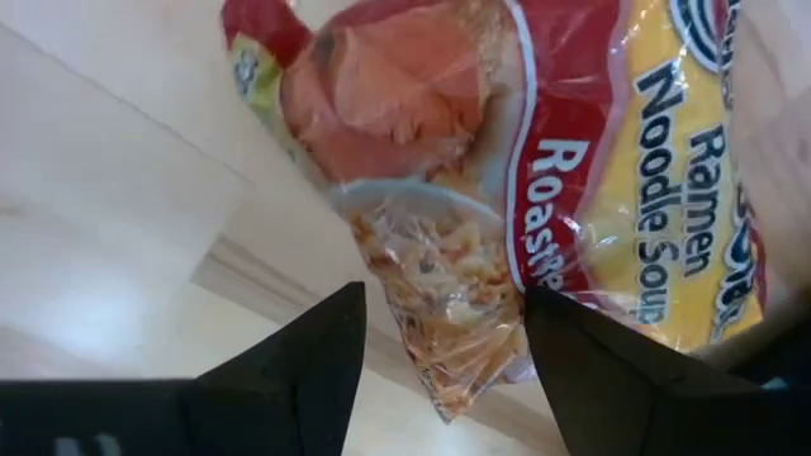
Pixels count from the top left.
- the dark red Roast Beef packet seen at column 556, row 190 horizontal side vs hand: right
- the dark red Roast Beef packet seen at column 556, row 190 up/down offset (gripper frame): up: 3.3 cm
